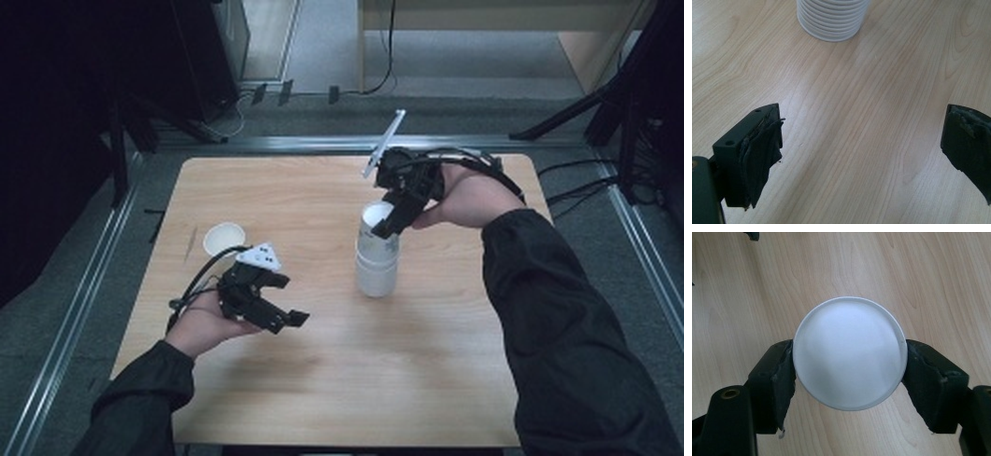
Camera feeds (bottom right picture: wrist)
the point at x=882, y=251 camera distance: 309 millimeters
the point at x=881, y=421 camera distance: 282 millimeters
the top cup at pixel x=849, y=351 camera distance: 91 millimeters
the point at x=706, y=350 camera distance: 278 millimeters
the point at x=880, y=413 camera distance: 284 millimeters
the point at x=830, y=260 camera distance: 302 millimeters
